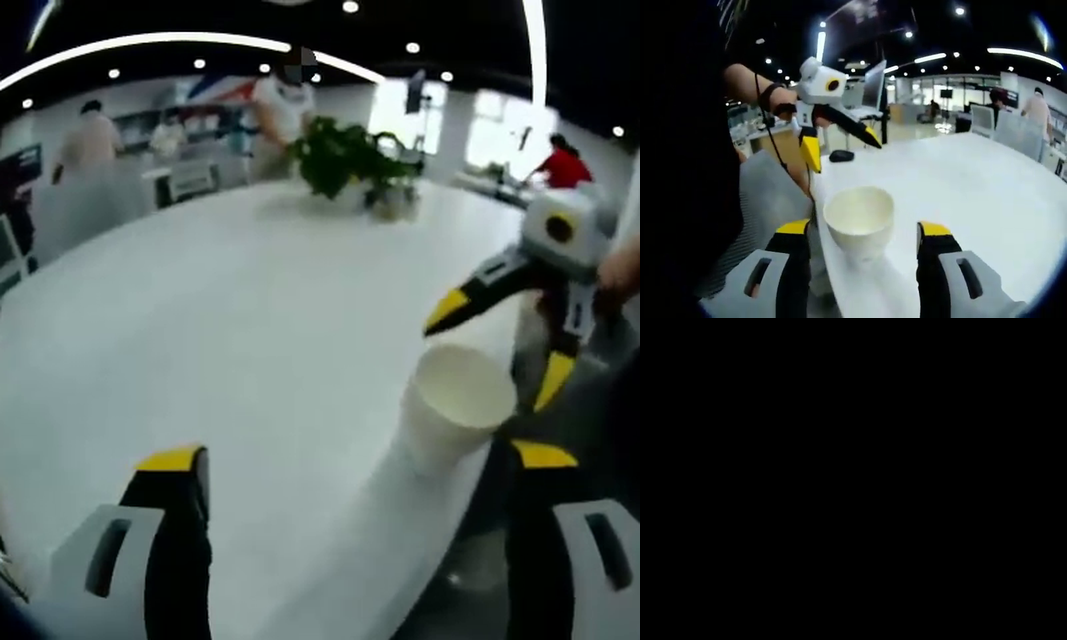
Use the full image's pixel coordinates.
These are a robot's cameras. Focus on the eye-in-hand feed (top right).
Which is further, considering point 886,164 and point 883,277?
point 886,164

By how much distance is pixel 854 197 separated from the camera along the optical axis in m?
0.159

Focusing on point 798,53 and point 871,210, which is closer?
point 871,210

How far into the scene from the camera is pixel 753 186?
0.162 meters

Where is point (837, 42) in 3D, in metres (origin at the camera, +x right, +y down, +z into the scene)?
(-0.682, -3.357, 2.865)

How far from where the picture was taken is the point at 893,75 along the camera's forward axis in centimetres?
537.2

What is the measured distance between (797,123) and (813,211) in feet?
0.649

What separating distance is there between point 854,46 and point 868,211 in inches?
187.11

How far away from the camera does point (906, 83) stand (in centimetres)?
539.7

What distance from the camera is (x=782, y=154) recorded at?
1.743 m

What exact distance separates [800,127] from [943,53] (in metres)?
4.742

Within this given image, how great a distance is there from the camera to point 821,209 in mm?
292

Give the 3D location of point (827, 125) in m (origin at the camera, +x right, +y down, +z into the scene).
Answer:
(-0.069, -0.071, 0.261)

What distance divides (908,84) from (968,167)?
6.299m

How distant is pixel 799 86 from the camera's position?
0.685 feet

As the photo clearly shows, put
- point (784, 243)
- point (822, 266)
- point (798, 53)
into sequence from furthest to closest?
1. point (798, 53)
2. point (822, 266)
3. point (784, 243)

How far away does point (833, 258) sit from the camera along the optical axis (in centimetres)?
18.1

